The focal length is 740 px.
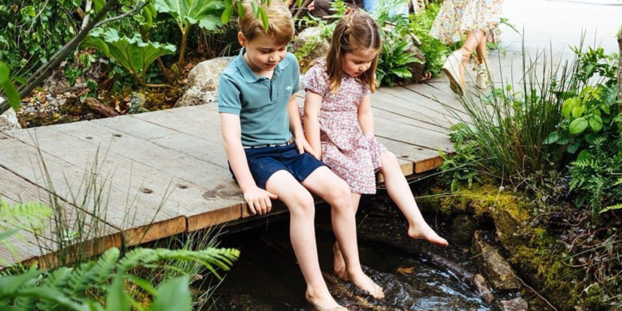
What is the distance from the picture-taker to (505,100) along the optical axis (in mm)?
3940

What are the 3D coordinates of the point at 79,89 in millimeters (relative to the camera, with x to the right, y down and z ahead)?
(-1929, -553, 6224)

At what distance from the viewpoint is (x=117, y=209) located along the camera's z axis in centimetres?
323

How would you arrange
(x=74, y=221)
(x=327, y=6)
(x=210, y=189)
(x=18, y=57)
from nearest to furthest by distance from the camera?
(x=74, y=221) → (x=210, y=189) → (x=18, y=57) → (x=327, y=6)

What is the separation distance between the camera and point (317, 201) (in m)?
3.83

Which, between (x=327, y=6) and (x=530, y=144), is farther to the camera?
(x=327, y=6)

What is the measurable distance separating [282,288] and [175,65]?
10.4ft

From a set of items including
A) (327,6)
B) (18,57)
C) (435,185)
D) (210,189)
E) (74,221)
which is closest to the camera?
(74,221)

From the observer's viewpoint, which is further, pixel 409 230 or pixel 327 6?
pixel 327 6

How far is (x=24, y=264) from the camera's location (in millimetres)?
2661

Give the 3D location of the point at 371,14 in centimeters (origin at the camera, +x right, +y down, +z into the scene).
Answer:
(50, -117, 618)

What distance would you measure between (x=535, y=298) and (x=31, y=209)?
8.57ft

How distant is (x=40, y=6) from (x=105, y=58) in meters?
0.94

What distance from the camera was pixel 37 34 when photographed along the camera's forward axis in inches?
216

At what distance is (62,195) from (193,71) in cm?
262

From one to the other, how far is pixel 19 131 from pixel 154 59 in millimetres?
1677

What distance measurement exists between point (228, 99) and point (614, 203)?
184 cm

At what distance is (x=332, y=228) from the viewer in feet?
13.5

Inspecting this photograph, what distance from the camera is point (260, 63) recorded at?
332cm

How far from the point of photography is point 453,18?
6221 mm

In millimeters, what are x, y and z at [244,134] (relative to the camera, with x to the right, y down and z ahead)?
(-314, -101, 3521)

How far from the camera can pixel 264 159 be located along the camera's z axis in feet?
11.4
